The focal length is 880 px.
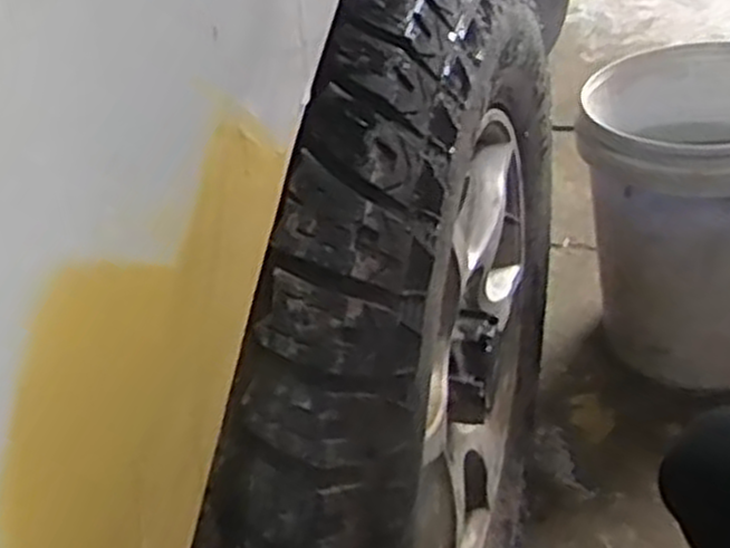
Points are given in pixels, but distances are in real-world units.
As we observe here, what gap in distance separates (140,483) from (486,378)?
0.522 metres

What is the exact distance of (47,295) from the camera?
21.5 cm

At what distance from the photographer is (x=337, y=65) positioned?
46.0 cm

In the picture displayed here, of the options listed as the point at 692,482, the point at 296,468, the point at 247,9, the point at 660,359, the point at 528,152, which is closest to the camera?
the point at 247,9

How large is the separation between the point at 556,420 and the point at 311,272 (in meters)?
0.852

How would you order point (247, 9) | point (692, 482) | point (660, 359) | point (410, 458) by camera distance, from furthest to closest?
point (660, 359), point (692, 482), point (410, 458), point (247, 9)

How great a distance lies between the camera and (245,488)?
1.374 ft

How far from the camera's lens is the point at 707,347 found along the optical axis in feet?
3.612

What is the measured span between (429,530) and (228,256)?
1.681 ft

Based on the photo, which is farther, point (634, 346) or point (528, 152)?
point (634, 346)

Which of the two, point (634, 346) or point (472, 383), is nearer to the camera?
point (472, 383)

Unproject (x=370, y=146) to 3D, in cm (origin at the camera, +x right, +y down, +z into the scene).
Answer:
(0.3, -6.4, 44.2)

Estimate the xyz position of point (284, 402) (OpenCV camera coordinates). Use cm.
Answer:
(-3.8, 6.0, 41.6)

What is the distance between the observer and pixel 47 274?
214mm

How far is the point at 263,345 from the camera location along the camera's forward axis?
0.419 m

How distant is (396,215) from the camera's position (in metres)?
0.447

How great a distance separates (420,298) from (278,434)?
0.103m

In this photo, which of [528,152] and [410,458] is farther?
[528,152]

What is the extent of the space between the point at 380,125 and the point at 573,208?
1.192 m

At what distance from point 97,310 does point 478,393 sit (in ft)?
1.755

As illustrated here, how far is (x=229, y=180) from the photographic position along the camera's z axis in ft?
0.832

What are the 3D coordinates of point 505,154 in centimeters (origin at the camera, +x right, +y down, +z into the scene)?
(12.9, -11.0, 80.1)

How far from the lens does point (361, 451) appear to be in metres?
0.431
